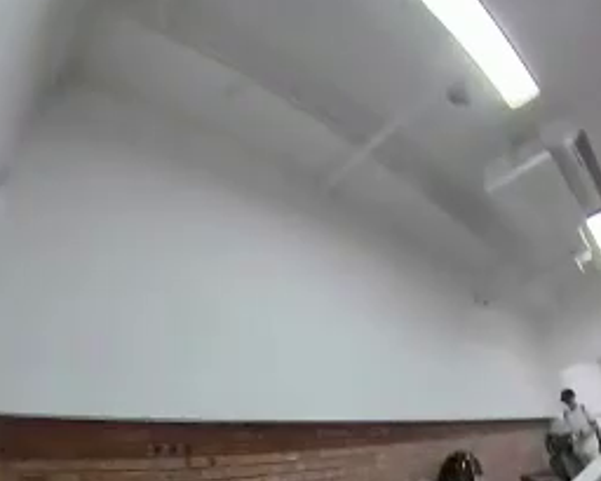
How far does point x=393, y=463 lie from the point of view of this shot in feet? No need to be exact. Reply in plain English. 7 ft from the camera.
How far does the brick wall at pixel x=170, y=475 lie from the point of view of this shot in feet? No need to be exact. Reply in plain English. 5 ft from the camera.
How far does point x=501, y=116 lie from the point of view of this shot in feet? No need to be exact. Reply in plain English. 9 ft from the camera.
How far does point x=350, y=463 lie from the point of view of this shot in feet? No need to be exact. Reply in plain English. 6 ft from the camera.
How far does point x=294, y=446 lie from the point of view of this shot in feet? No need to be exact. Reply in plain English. 6 ft from the camera.
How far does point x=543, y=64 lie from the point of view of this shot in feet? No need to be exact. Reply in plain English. 8 ft from the camera.
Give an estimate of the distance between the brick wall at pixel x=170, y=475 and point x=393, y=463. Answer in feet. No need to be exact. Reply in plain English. approx 5 ft
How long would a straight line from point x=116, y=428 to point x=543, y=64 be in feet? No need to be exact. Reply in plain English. That's roughly 11 ft.
